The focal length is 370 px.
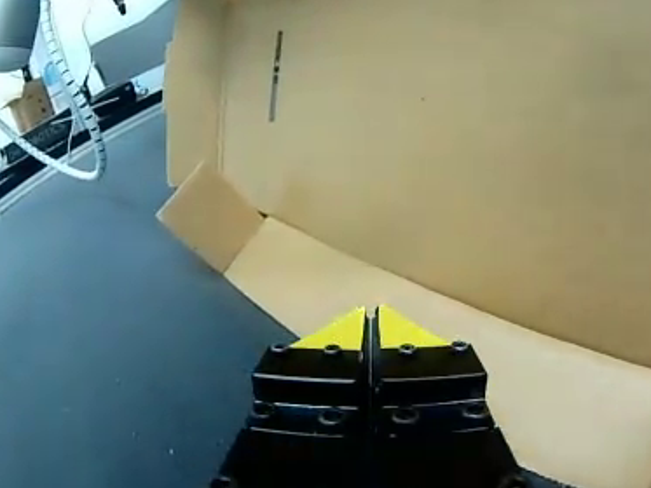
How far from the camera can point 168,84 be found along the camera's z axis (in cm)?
18.2

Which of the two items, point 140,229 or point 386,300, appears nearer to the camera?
point 386,300

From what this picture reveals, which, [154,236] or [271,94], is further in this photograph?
[154,236]

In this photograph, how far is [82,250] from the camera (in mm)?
235

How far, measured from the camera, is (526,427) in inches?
3.10

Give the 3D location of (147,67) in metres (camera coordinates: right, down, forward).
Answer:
(-1.468, -1.316, 2.432)

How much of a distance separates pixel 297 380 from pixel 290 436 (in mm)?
13

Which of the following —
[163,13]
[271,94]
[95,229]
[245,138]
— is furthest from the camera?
[163,13]

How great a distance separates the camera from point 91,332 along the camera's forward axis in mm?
159

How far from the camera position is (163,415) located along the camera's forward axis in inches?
4.49

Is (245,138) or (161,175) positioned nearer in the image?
(245,138)

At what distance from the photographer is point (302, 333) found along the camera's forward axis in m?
0.132

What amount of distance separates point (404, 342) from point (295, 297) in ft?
0.204

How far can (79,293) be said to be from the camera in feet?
0.620

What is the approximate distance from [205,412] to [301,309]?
0.179 feet

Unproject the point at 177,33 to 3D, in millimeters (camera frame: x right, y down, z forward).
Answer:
(-88, -112, 170)

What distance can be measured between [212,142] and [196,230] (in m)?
0.065

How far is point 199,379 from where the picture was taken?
0.410 feet

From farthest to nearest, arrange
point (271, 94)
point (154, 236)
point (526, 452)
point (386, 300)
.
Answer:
1. point (154, 236)
2. point (271, 94)
3. point (386, 300)
4. point (526, 452)

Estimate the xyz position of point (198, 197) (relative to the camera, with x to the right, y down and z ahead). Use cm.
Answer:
(-6.1, -2.0, 16.7)

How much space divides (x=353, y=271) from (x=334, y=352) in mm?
60

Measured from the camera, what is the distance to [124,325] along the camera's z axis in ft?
0.517

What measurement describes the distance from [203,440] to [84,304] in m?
0.127
